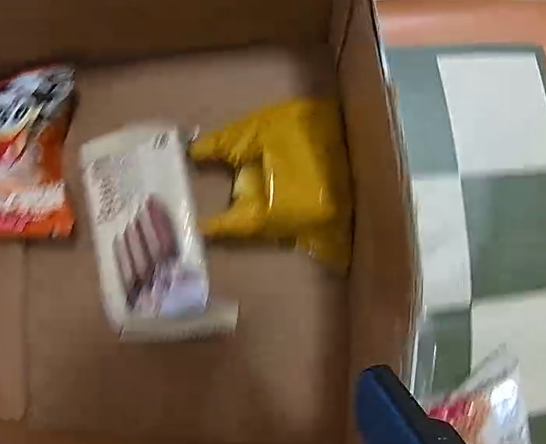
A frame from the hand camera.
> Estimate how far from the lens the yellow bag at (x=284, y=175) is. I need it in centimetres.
Approximately 25.6 centimetres.
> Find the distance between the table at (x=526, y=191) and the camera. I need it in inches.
Maybe 11.6 inches.
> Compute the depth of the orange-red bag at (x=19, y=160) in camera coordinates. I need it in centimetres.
The depth is 27.0 centimetres.
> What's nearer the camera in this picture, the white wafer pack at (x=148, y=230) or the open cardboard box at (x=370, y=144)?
It's the open cardboard box.
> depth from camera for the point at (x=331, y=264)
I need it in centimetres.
Looks like 27.9 centimetres.
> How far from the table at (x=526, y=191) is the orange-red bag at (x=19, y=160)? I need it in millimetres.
Around 331 millimetres.
